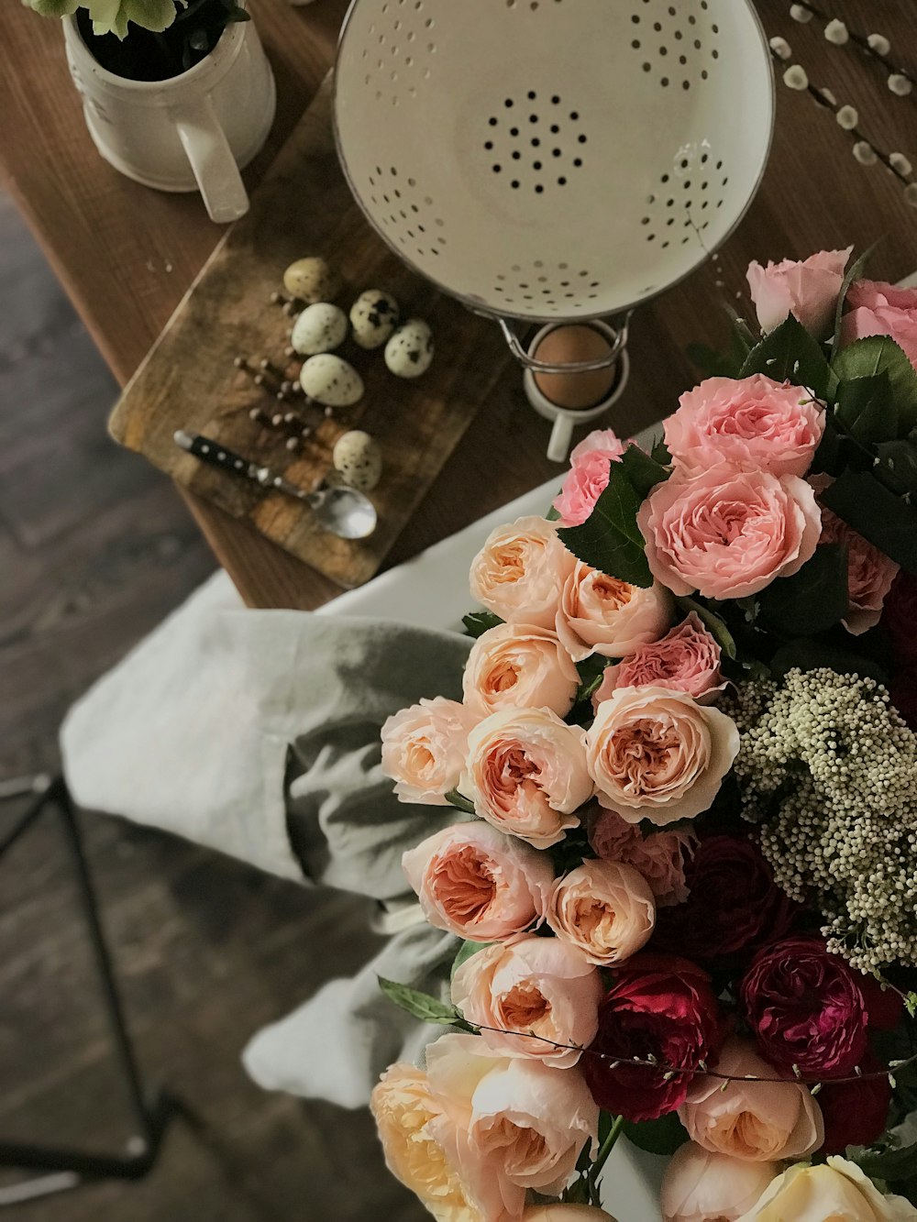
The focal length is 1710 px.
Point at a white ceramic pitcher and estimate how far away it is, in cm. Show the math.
Position in the image: (183, 117)
Edge pixels: (83, 100), (267, 135)
Apparent span = sqrt((267 - 83)^2 + (135 - 100)^2) = 187 px
Actual span: about 11.5 cm
Depth = focal length * actual span / apparent span = 1710 * 11.5 / 187 = 105.2 cm
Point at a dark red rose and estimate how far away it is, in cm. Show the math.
Position in the image: (655, 1030)
Edge pixels: (619, 1115), (685, 960)
Apparent span = sqrt((685 - 619)^2 + (1115 - 960)^2) = 168 px
Actual span: about 7.9 cm
Depth = focal length * actual span / apparent span = 1710 * 7.9 / 168 = 80.4 cm
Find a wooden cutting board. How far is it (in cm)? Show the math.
Position in the image: (264, 331)
Edge pixels: (319, 569), (326, 78)
Apparent span = sqrt((326 - 319)^2 + (569 - 78)^2) = 491 px
Actual span: about 32.6 cm
Depth = focal length * actual span / apparent span = 1710 * 32.6 / 491 = 113.5 cm
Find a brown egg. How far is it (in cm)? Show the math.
Position in the image: (568, 353)
Edge pixels: (570, 326), (580, 407)
Apparent span = sqrt((580 - 570)^2 + (407 - 326)^2) = 82 px
Actual span: about 5.2 cm
Depth = focal length * actual span / apparent span = 1710 * 5.2 / 82 = 108.4 cm
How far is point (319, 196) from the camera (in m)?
1.132
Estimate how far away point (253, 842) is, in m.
1.151
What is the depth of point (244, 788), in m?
1.142
